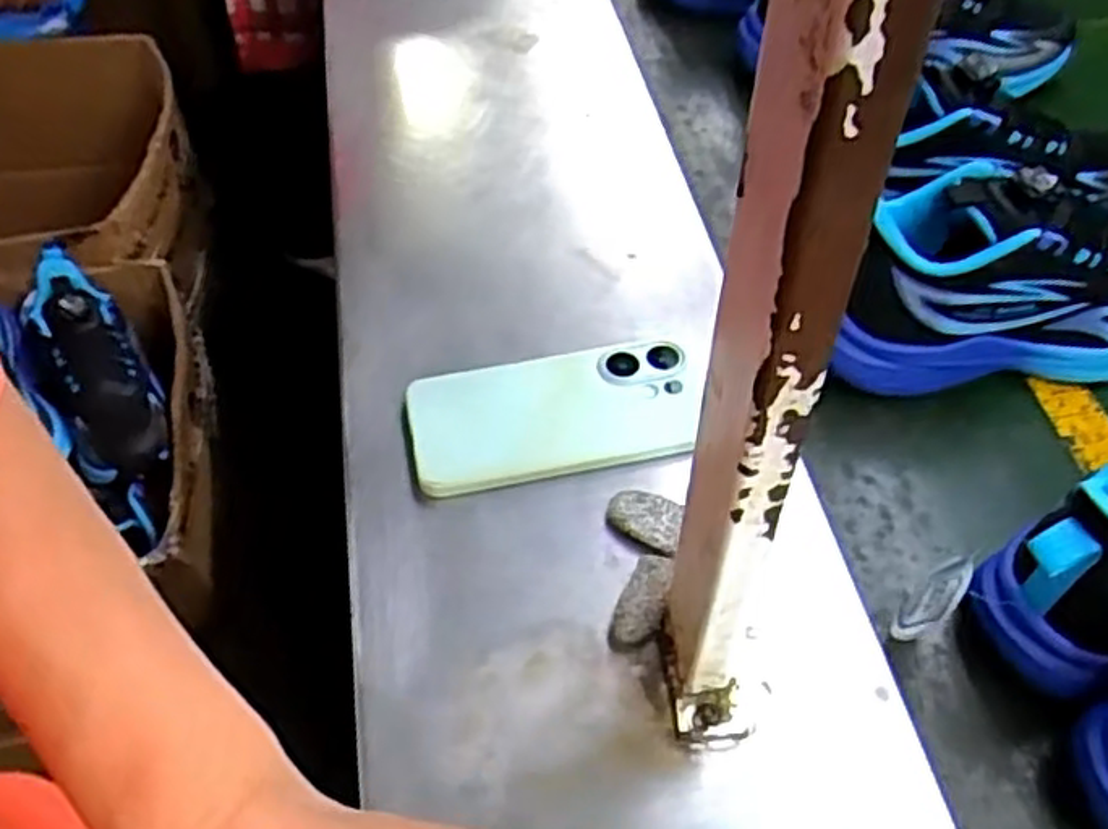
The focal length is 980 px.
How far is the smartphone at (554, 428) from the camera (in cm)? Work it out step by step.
Edges: (410, 441), (701, 391)
Physical span across the view ≈ 16.1 cm
Apparent span = sqrt((701 - 410)^2 + (441 - 391)^2) = 295 px
Distance from the camera = focal length * physical span / apparent span = 980 * 16.1 / 295 = 53.5 cm
